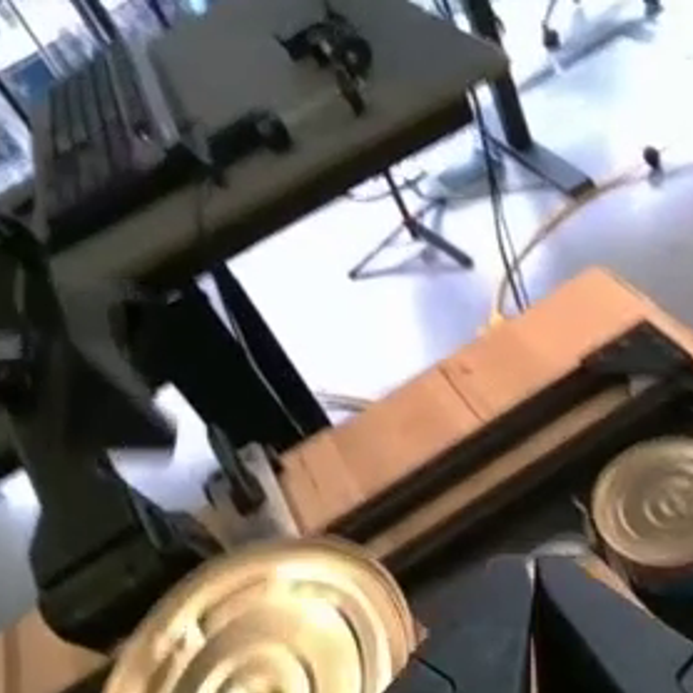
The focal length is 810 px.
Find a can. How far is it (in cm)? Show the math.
Pixel: (671, 499)
Endpoints: (668, 437), (668, 597)
Size in the image = 597 − 437 = 160 px
True size ≈ 9.6 cm
Depth = focal length × true size ÷ size in the image = 810 × 9.6 ÷ 160 = 48.6 cm
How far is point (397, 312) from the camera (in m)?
2.258
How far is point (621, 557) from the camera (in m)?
0.462
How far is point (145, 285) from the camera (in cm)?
70.5
